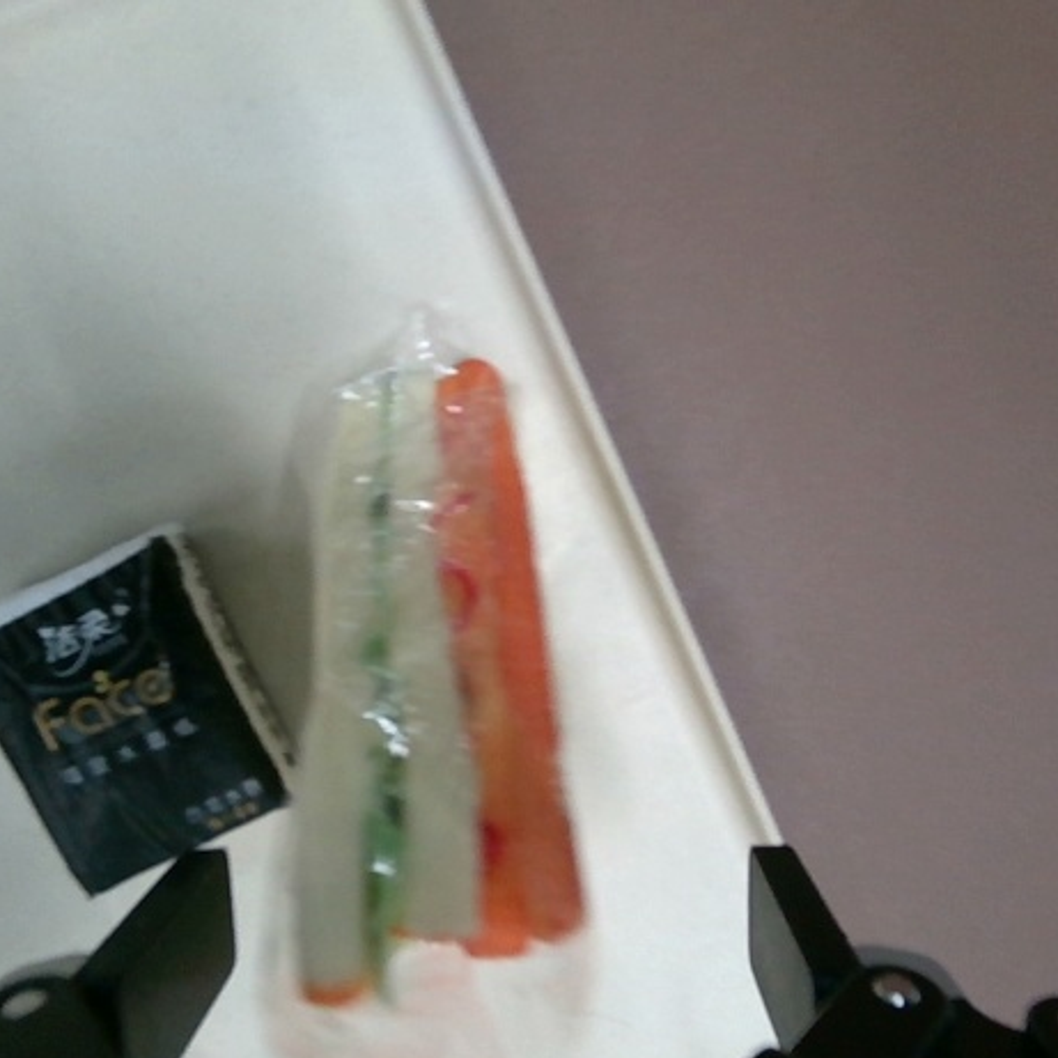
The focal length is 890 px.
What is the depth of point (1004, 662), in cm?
27.4
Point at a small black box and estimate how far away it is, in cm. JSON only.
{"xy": [122, 710], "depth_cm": 20.0}
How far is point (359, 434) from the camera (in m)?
0.212
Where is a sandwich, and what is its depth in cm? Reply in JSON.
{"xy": [432, 691], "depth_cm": 19.2}
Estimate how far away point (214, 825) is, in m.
0.208
